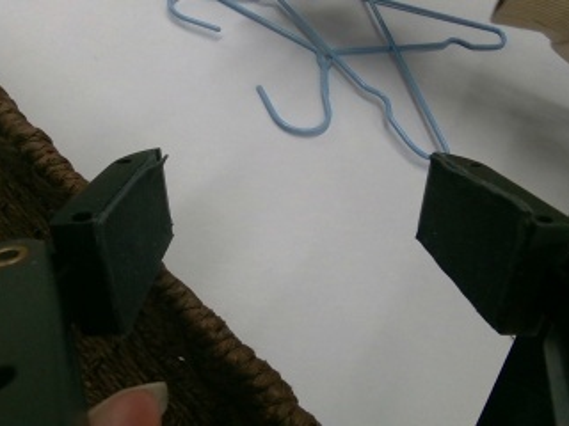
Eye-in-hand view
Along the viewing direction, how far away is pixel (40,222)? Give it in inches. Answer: The depth is 8.5 inches.
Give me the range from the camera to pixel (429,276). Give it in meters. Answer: It's 0.260 meters away.
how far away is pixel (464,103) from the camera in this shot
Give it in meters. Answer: The depth is 0.354 meters.
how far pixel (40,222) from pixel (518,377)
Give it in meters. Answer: Somewhere around 0.300 meters.
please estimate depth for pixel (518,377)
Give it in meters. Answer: Around 0.240 meters.
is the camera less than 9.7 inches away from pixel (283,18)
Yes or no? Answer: no
